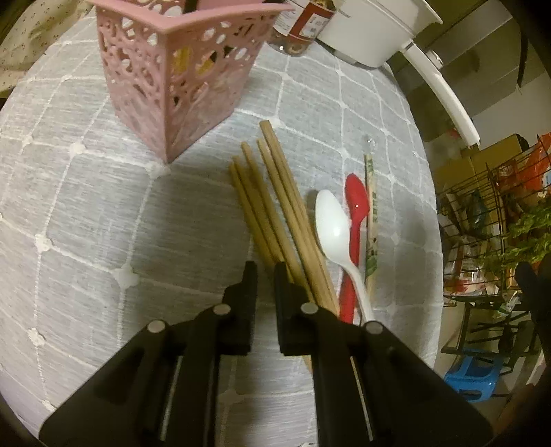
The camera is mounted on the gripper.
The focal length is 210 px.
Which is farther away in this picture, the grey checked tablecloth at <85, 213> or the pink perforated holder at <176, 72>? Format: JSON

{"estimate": "grey checked tablecloth"}

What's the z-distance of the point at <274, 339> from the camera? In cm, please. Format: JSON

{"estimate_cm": 12.0}

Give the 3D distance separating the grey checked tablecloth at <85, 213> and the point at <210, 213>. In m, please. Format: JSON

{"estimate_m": 0.084}

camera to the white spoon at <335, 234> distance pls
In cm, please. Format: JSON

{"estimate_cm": 14.2}

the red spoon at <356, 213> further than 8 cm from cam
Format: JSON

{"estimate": true}

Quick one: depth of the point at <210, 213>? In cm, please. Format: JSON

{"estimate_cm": 12.7}

